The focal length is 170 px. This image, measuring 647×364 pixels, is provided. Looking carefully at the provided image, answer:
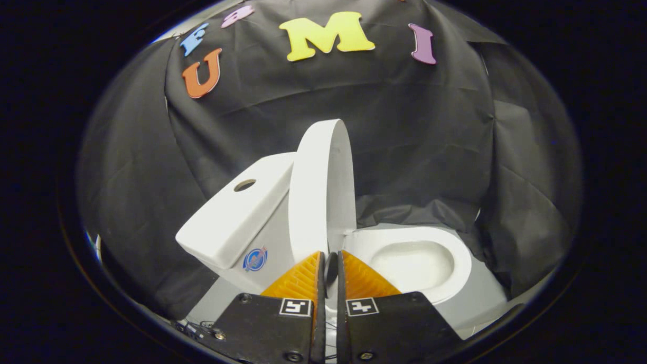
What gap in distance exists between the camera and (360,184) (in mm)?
1056

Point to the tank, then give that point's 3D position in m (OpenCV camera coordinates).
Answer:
(238,210), at (-0.124, 0.046, 0.223)

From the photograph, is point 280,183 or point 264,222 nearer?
point 264,222

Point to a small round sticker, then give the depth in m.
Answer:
[255, 259], 0.206 m

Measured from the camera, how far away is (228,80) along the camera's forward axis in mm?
654

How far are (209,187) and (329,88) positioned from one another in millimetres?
1115

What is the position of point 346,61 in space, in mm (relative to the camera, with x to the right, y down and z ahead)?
(95, -641, 580)

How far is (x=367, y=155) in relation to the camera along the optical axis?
92.6 centimetres

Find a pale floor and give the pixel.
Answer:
(486,305)

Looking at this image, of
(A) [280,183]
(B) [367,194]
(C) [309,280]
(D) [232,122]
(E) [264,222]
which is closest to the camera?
(C) [309,280]

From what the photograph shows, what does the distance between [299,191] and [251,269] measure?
163mm

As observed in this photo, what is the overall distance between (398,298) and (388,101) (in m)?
0.886

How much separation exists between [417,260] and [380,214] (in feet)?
2.329

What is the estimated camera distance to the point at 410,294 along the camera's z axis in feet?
0.196

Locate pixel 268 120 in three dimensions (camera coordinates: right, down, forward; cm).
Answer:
(-29.3, -37.0, 81.2)

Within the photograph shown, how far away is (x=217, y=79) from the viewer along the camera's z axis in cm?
64.3

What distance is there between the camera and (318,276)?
0.316 ft

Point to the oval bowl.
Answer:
(412, 262)

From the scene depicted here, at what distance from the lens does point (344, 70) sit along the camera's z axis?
61.9cm

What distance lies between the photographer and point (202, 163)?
0.986 metres

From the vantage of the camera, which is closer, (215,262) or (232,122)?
(215,262)
